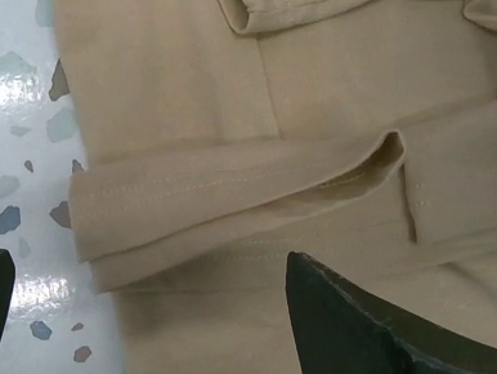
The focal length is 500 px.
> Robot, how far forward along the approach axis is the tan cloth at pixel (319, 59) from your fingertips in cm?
Approx. 9.6 cm.
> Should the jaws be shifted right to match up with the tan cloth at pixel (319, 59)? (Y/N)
Y
